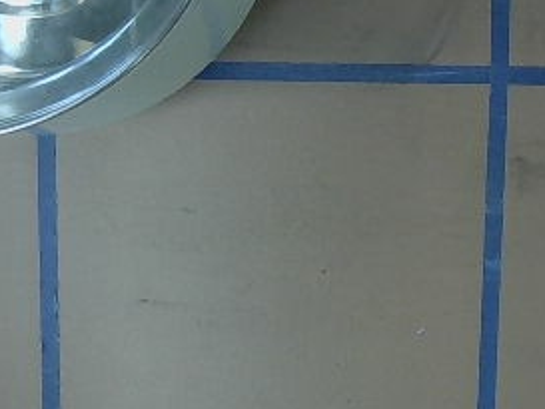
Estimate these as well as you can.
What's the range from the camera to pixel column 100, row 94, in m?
Roughly 0.365m.
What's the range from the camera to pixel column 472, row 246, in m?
Roughly 0.493m.
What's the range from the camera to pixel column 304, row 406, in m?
Roughly 0.522m.
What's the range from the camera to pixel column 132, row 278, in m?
Roughly 0.523m.
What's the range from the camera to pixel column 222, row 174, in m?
Roughly 0.506m.
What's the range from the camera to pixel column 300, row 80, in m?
Roughly 0.492m.
